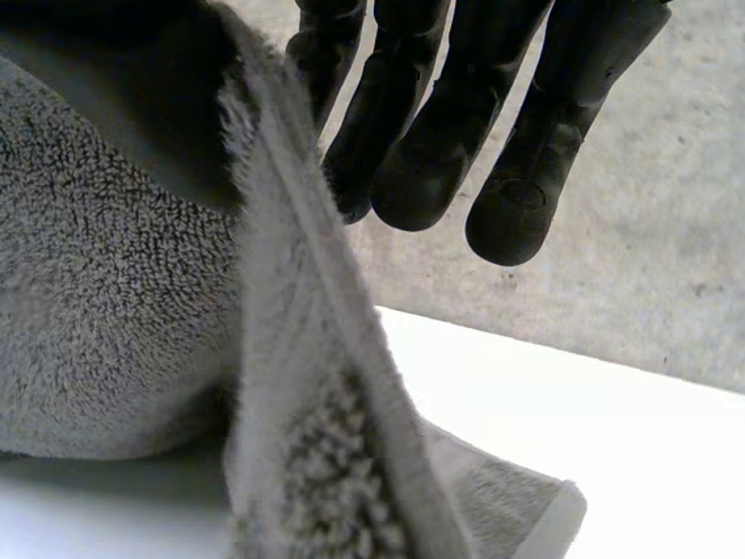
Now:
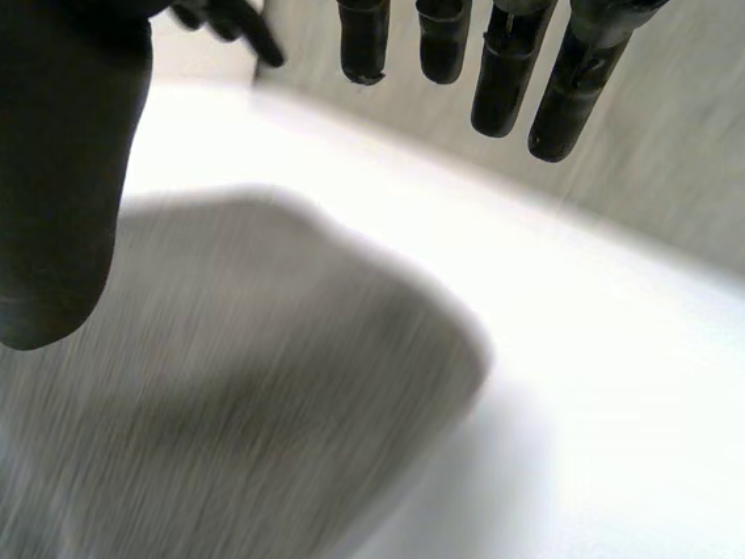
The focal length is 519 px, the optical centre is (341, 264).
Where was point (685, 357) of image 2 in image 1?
[447, 397]
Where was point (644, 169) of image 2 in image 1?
[401, 257]
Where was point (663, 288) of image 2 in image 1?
[431, 347]
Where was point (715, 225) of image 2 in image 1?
[460, 291]
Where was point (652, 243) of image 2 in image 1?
[422, 314]
